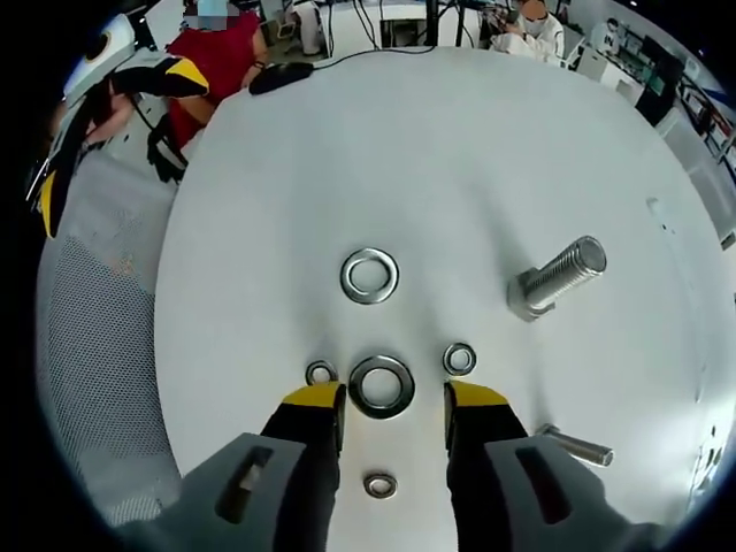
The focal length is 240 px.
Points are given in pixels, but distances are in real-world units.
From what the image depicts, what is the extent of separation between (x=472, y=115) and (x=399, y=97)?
8.7 cm

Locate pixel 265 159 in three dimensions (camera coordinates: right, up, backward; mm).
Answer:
(-114, 121, -206)

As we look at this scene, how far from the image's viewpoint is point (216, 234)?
179 millimetres

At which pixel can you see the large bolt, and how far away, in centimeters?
[558, 276], 8.9 centimeters

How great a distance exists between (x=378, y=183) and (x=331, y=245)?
6.2 centimetres

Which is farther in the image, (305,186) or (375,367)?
(305,186)

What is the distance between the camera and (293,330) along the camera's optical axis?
0.144 m

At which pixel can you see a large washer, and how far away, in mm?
(382, 385), 129 mm

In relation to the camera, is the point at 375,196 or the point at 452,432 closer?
the point at 452,432

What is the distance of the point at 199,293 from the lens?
0.525ft

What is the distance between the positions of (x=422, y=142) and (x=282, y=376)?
0.217m

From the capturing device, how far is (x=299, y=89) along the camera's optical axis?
266mm

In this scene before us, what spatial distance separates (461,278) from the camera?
14.6 centimetres

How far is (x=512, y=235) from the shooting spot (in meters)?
0.154

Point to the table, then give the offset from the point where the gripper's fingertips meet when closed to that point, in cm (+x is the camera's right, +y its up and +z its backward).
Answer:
(460, 150), offset (6.9, 17.7, -6.1)

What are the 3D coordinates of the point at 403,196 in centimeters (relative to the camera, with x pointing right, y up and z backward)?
(1.8, 6.2, -17.2)

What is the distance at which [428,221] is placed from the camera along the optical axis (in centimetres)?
16.2

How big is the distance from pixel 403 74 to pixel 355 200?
0.841ft

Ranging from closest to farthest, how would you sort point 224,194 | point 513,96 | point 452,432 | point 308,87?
point 452,432 → point 224,194 → point 513,96 → point 308,87

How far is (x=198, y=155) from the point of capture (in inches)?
9.40
